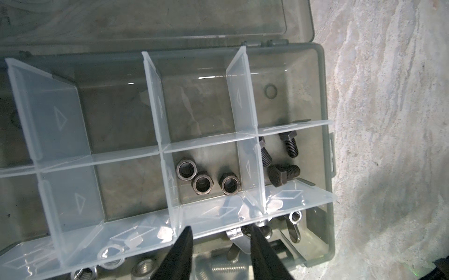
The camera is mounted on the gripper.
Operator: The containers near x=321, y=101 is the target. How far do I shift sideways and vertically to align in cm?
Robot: right: 9.5 centimetres, up: 5.5 centimetres
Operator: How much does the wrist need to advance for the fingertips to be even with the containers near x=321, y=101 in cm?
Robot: ~8.3 centimetres
